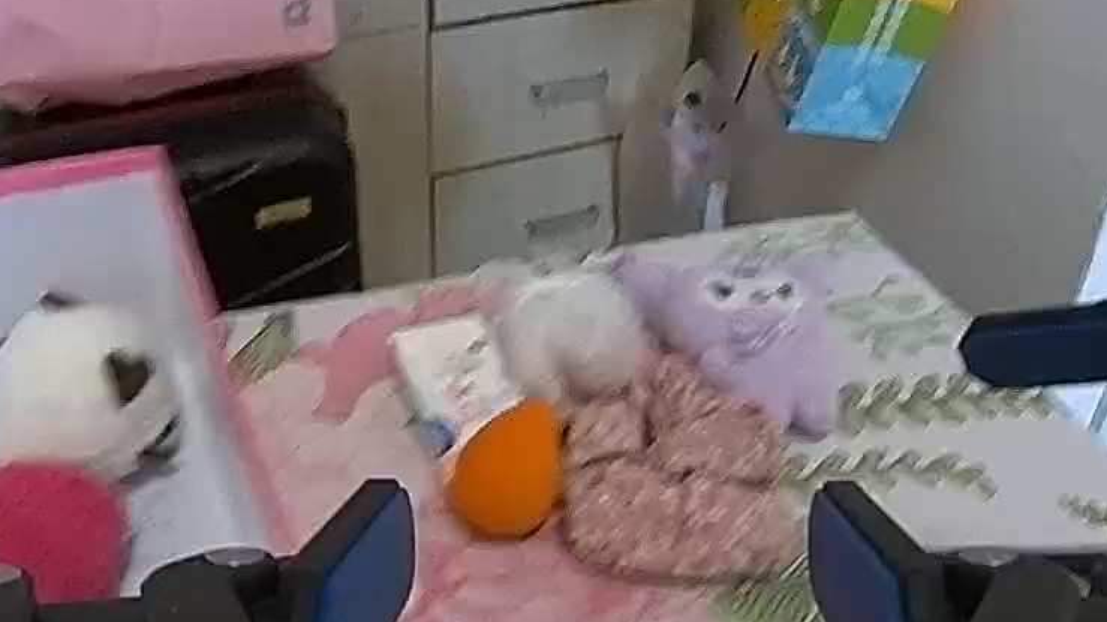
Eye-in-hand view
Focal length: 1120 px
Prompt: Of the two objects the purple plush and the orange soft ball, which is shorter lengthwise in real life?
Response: The orange soft ball

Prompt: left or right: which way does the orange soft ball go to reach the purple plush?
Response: Right

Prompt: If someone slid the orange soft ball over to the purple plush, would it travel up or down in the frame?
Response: Up

